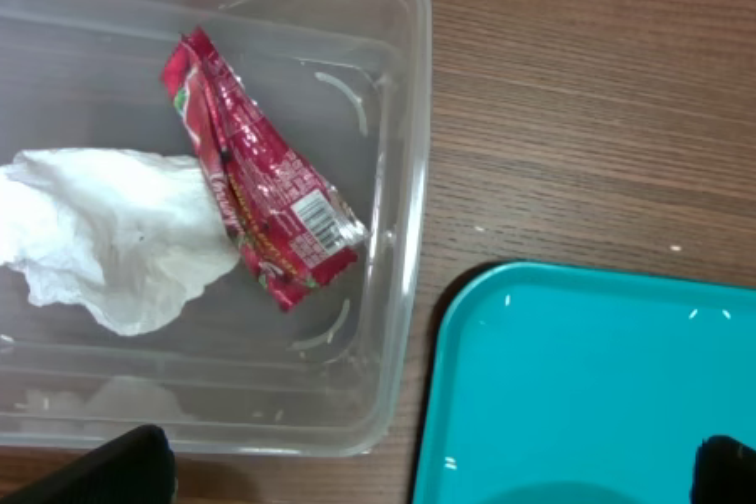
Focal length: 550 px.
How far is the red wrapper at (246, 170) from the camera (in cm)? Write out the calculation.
True size ≈ 13.1 cm
Endpoints: (165, 69), (332, 277)
Size in pixels = √((332 − 165)² + (277 − 69)²) = 267 px
Distance = focal length × true size ÷ size in pixels = 550 × 13.1 ÷ 267 = 27.0 cm
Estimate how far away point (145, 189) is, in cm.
25.2
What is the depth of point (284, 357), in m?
0.297
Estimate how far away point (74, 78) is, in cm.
27.5
